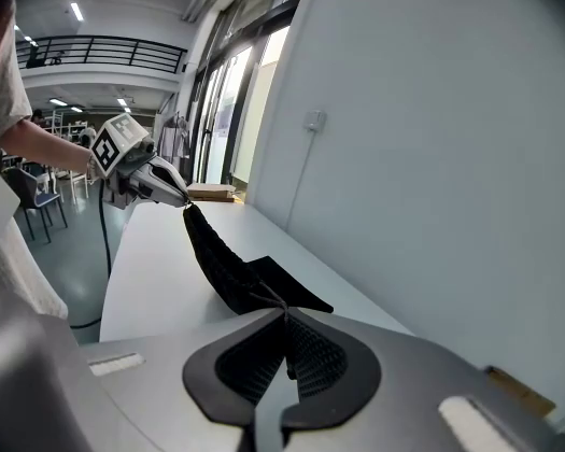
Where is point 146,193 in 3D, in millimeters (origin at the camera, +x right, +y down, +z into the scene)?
(-235, -57, 230)

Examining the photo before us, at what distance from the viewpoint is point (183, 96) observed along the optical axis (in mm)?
3063

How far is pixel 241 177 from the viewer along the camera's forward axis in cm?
174.7

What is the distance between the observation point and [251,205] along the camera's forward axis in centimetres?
103.0

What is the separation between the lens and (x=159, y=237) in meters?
0.442

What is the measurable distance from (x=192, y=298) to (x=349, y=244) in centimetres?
54.3

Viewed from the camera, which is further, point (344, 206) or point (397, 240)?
point (344, 206)

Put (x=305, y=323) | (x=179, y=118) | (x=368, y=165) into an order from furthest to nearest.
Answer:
1. (x=179, y=118)
2. (x=368, y=165)
3. (x=305, y=323)

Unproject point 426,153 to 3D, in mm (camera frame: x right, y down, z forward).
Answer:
(443, -224, 374)

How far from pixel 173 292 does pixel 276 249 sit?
0.347 m

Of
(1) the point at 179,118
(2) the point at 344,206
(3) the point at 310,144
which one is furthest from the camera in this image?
(1) the point at 179,118

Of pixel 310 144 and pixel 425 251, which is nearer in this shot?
pixel 425 251

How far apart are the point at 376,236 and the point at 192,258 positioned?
1.930 ft

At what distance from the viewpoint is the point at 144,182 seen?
217 millimetres

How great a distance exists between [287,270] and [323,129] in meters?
0.588

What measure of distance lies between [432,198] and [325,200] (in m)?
0.388

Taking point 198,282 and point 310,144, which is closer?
point 198,282

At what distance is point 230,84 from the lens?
5.775 feet

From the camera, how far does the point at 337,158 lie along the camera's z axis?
59.8 cm

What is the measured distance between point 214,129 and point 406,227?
2.627 meters

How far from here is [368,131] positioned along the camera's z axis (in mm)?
494

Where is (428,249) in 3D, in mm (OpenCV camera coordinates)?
(457, 72, 400)

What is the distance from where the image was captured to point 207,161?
2.365 m
